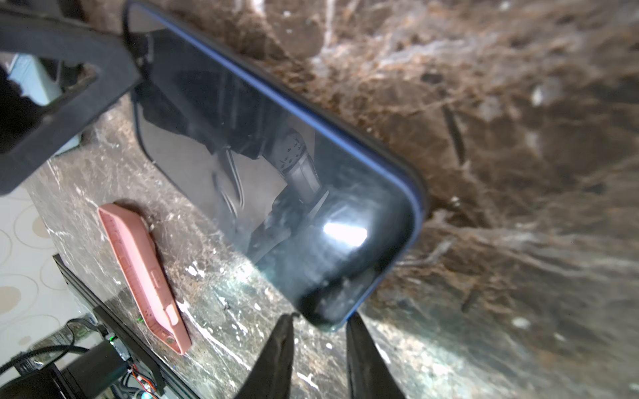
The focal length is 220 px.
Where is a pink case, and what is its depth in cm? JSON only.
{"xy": [140, 245], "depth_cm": 18.1}
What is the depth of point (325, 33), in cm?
7.1
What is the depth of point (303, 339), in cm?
13.0
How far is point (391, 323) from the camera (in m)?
0.09
